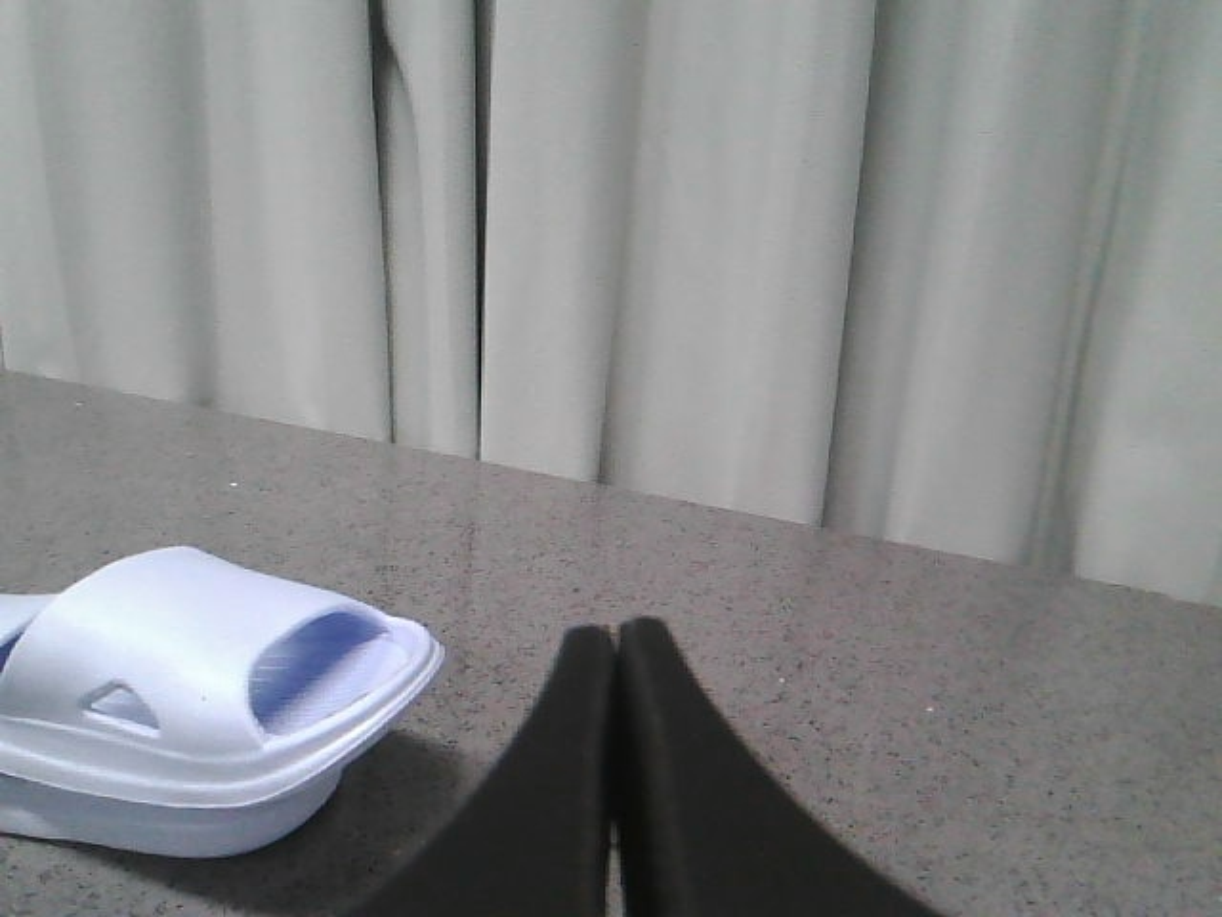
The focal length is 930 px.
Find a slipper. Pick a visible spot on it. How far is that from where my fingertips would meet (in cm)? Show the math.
Where the fingertips would meet: at (623, 692), depth: about 11.7 cm
Slipper: at (193, 696), depth: about 29.0 cm
Ahead = object depth - fingertip depth = 29.0 - 11.7 = 17.3 cm
Right of the fingertips: about -13.1 cm
Down from the fingertips: about 4.7 cm
Total distance = sqrt(ahead^2 + right^2 + down^2) = sqrt(17.3^2 + (-13.1)^2 + 4.7^2) = 22.2 cm
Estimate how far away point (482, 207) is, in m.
0.681
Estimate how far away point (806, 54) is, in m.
0.583
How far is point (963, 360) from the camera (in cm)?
61.5
